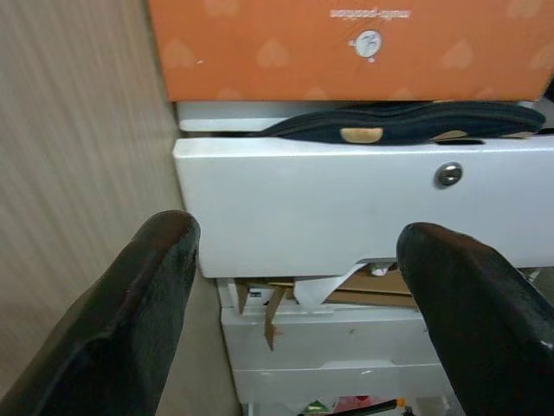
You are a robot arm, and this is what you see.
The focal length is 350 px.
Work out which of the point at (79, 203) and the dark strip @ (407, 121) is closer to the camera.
The point at (79, 203)
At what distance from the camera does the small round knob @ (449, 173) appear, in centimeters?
28.0 cm
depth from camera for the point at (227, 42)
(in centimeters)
23.1 cm
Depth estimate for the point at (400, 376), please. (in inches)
24.5 in
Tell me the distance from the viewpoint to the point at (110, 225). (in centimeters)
17.7 cm
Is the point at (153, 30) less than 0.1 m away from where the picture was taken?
No
